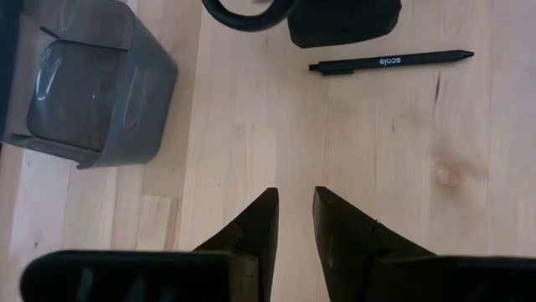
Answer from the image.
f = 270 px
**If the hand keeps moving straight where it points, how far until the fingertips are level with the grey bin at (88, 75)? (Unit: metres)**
0.228 metres

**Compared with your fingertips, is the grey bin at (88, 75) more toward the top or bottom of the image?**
Top

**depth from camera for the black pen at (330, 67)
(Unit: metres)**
0.261 metres

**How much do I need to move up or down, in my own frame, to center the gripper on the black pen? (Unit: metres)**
Up by 0.045 metres

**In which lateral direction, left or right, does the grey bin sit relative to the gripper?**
Left

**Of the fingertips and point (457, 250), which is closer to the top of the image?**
The fingertips

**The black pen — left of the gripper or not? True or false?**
False

